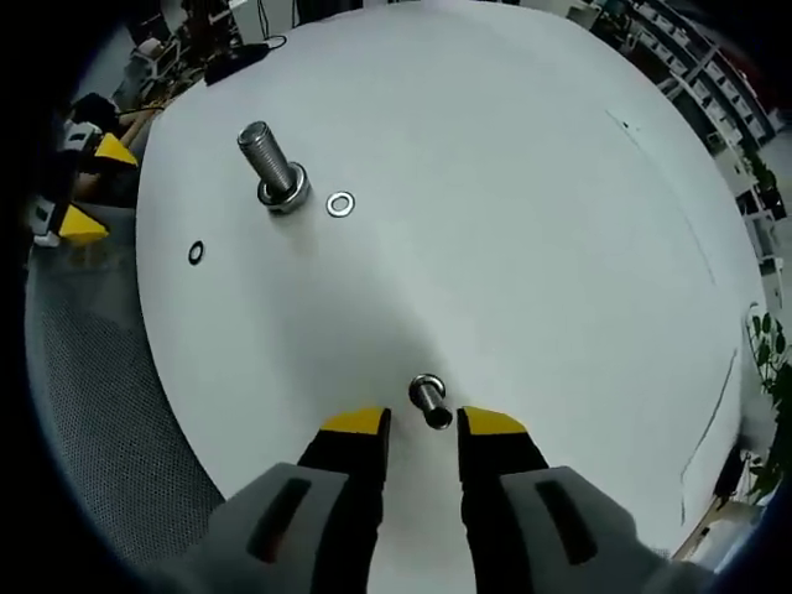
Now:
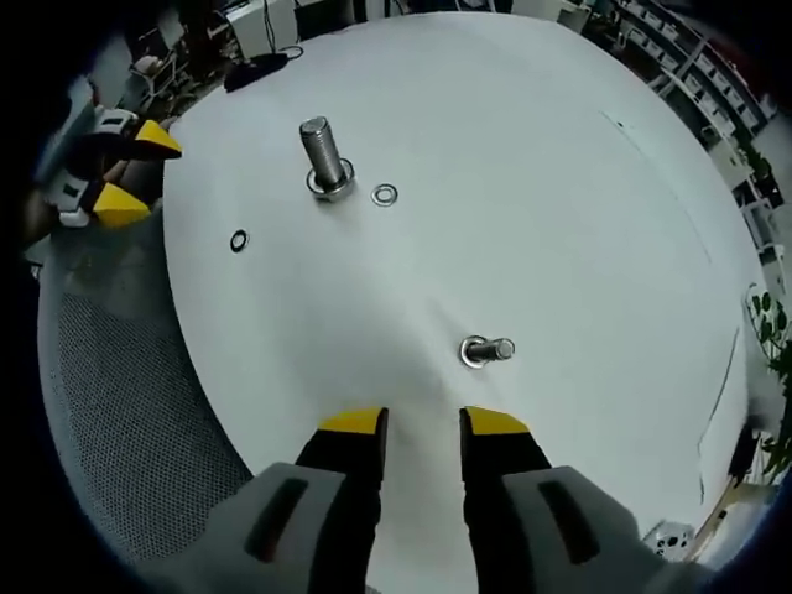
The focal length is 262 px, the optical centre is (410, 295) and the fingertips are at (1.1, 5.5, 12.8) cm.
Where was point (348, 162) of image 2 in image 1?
[300, 168]
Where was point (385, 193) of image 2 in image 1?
[341, 201]
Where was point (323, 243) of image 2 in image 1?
[274, 259]
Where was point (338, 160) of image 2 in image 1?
[287, 166]
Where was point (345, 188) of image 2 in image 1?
[297, 198]
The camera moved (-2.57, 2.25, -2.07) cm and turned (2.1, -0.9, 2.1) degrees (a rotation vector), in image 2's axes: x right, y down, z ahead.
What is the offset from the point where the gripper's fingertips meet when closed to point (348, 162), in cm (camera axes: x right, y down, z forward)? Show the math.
In image 1: (300, 168)
Lens distortion: too large to triangulate
Depth by eye ~ 17.6 cm
Right of the camera ~ -4.7 cm
Down from the camera ~ -10.1 cm
From the fingertips = (right, down, depth) - fingertips = (-4.7, -10.1, 17.6) - (1.1, 5.5, 12.8) = (-5.8, -15.6, 4.8) cm
Between the fingers? no
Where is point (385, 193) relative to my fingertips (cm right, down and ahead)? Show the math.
In image 1: (341, 201)
Lens distortion: small
With the camera's turn undone = (341, 201) rotated by (-2.1, 0.9, -2.1) degrees = (343, 215)
Shift in x = 343 - 385 = -42 px
Pixels from centre = 343 - 410 = -67 px
Depth = (focal length * move right - pixels from centre * move ahead) / shift = (262 * (-2.57) - (-67) * (-2.07)) / (-42) = (-673.34 - 138.69) / (-42) = -812.03 / (-42) = 19.3 cm
Right of the camera ~ -2.0 cm
Down from the camera ~ -8.0 cm
From the fingertips = (right, down, depth) - fingertips = (-2.0, -8.0, 19.3) - (1.1, 5.5, 12.8) = (-3.1, -13.5, 6.5) cm
Between the fingers? no
